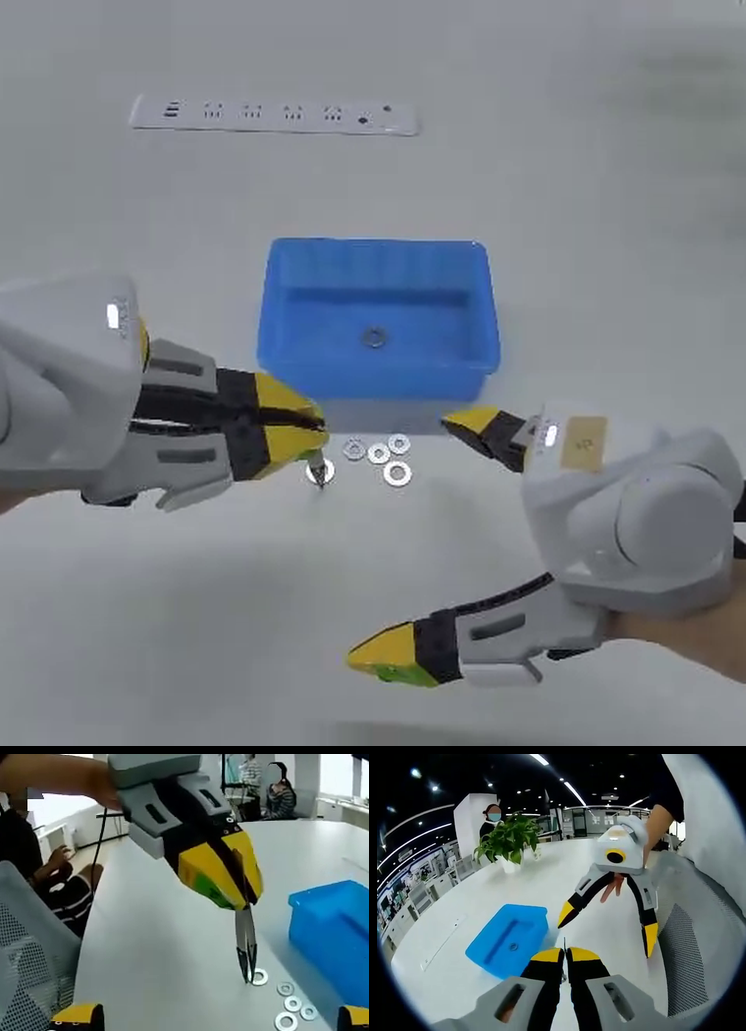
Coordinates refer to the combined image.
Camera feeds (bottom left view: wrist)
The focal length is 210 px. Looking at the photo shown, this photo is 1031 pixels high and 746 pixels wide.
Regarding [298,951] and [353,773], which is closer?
[298,951]

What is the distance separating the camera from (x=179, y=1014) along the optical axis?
6.01 inches

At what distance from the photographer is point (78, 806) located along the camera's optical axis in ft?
12.405

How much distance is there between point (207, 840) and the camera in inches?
5.64

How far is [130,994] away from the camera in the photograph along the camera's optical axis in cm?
17.7

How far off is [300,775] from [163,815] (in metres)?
4.512

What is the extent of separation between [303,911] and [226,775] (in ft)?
6.346

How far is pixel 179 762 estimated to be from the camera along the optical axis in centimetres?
14.8

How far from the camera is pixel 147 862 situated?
487 millimetres

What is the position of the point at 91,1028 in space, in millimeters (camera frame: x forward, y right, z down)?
(76, -48, 61)

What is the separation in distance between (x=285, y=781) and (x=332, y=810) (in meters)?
1.420

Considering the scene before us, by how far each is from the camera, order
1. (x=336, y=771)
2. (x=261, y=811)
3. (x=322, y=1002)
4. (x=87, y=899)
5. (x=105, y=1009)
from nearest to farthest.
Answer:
(x=322, y=1002)
(x=105, y=1009)
(x=87, y=899)
(x=261, y=811)
(x=336, y=771)

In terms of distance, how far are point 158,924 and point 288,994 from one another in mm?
178

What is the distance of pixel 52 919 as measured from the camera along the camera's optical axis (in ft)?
0.773

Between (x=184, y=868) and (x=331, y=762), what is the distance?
19.365ft

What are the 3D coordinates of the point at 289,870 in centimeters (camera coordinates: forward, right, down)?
(36.2, 19.8, -4.7)

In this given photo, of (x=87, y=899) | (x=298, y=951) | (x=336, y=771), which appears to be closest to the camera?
(x=298, y=951)

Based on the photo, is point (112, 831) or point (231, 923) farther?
point (112, 831)

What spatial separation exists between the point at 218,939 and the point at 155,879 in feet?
0.658

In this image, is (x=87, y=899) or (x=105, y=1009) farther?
(x=87, y=899)

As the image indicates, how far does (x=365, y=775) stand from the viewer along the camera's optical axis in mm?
3477

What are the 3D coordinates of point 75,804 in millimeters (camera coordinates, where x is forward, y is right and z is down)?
(3748, -2392, -1906)

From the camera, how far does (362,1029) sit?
49mm
